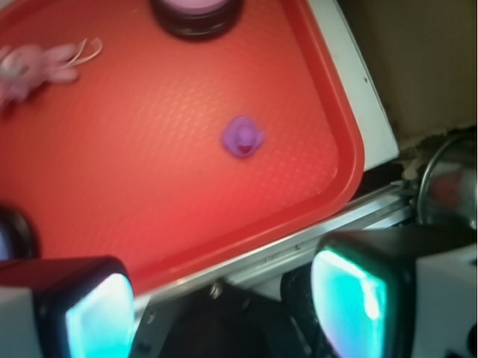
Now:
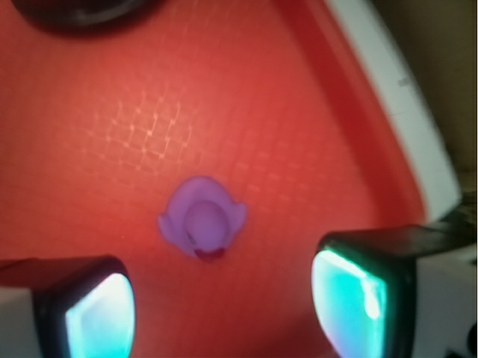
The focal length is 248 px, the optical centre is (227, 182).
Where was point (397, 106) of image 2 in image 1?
[360, 93]
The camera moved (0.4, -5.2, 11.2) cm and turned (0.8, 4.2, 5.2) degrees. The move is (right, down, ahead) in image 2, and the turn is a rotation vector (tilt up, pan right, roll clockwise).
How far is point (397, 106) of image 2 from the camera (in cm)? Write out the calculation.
Same point in image 1: (360, 93)
Lens distortion: too large to triangulate
Depth by eye ≈ 14.7 cm
